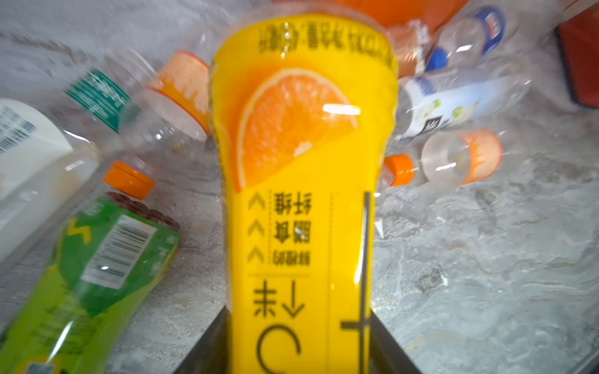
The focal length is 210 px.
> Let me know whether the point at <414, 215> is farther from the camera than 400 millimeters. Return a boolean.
False
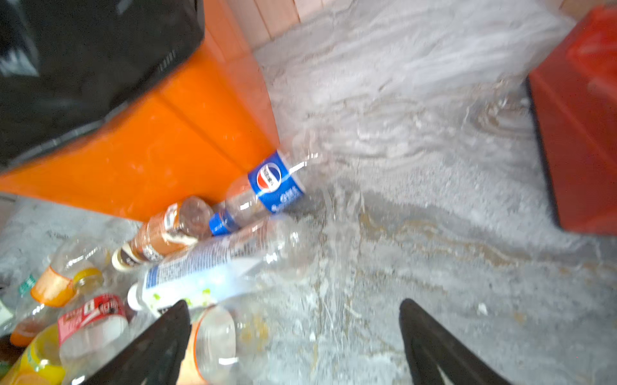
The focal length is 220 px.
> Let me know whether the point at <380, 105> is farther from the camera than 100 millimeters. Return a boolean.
True
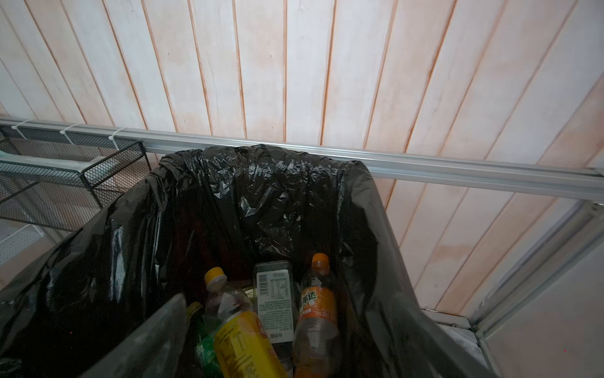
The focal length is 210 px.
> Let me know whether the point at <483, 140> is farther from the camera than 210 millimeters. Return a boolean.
True
